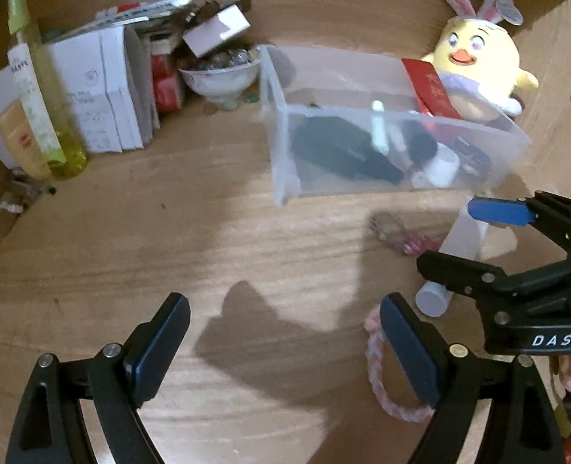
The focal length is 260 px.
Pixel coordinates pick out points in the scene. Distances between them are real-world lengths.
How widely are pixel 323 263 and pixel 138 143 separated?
212 millimetres

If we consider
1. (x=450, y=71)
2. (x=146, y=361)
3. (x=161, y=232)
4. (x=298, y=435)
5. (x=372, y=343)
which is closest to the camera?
(x=146, y=361)

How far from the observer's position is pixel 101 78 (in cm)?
16.2

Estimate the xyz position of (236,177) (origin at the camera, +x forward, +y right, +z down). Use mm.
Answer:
(211, -40, -45)

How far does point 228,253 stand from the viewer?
0.17 metres

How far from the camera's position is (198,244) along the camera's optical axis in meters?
0.17

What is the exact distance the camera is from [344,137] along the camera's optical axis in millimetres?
153

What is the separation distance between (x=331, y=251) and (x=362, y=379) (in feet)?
0.27

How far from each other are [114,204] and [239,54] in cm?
21.4

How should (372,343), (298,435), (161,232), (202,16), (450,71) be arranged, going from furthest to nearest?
1. (450,71)
2. (202,16)
3. (161,232)
4. (372,343)
5. (298,435)

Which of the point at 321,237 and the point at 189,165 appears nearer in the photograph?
the point at 321,237

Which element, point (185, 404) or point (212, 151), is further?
point (212, 151)

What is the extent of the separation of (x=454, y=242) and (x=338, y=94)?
218 millimetres

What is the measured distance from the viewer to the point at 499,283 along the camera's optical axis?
0.288 feet

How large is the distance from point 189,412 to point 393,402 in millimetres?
104

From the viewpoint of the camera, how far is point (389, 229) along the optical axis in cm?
18.3

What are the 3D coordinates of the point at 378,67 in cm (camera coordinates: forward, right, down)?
(25.0, 10.9, -19.2)

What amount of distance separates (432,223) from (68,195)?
334 millimetres

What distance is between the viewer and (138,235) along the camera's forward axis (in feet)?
0.56

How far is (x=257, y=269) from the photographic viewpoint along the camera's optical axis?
16.0 centimetres

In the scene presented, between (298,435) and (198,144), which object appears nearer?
(298,435)

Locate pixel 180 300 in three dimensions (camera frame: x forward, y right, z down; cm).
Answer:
(10.0, -4.3, 2.8)

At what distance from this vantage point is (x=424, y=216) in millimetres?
193
